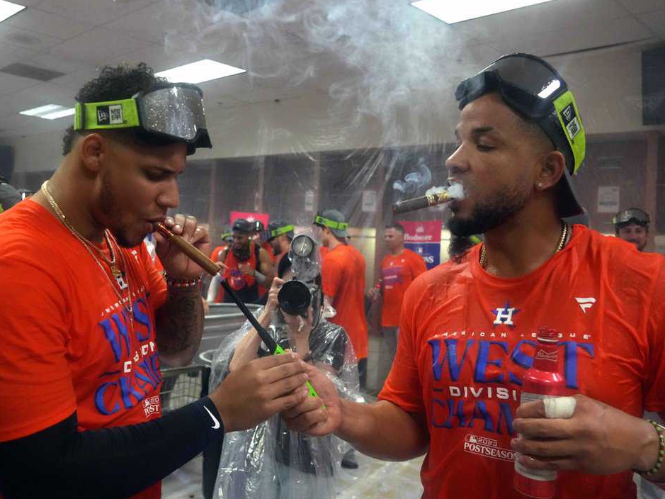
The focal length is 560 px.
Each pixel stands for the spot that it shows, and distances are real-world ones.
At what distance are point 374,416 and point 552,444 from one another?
0.56m

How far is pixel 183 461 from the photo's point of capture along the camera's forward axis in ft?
3.72

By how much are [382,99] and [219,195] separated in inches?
135

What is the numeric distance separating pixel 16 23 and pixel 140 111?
5563 mm

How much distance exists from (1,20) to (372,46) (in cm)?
390

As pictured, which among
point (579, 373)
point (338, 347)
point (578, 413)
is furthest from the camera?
point (338, 347)

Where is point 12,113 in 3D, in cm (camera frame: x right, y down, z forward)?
(-559, -238, 988)

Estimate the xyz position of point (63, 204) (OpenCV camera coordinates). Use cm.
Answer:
(-61, -10, 128)

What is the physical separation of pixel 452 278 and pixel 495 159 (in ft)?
1.04

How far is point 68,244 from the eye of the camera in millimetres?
1207

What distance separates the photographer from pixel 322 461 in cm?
228

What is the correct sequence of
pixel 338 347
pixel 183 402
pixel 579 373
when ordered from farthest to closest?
pixel 183 402, pixel 338 347, pixel 579 373

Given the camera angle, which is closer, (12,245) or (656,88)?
(12,245)

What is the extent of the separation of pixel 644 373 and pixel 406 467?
3.22 metres

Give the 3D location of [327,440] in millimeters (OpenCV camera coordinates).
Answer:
(-19, 768, 2271)

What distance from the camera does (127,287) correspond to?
1387 millimetres

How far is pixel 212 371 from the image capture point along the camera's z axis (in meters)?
2.56

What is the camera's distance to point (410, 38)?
4887 millimetres

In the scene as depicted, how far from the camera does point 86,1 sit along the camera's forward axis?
196 inches

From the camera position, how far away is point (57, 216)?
49.3 inches

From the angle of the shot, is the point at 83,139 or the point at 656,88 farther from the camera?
the point at 656,88

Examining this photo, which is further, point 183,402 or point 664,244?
point 664,244

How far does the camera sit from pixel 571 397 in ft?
3.09
